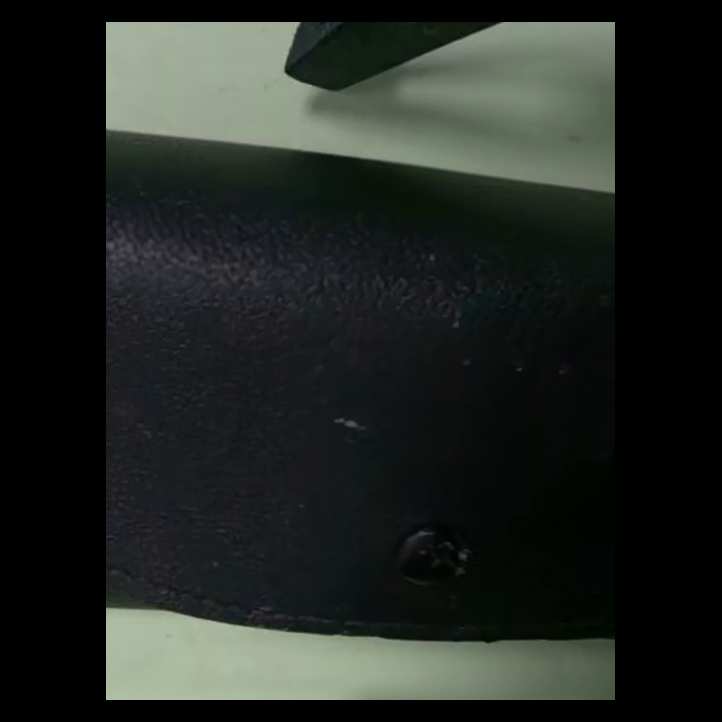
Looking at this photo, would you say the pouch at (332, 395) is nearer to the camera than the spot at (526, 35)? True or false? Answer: true
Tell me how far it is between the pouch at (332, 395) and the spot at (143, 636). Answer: about 0.066m
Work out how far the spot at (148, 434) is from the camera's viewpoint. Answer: about 0.110m
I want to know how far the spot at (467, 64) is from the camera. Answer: about 0.141m
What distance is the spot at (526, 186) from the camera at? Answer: about 0.129m
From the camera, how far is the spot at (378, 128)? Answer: about 0.141m
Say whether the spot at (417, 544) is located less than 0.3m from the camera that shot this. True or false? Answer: true
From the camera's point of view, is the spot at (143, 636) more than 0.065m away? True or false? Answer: true
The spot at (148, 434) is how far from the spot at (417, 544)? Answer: about 0.040m
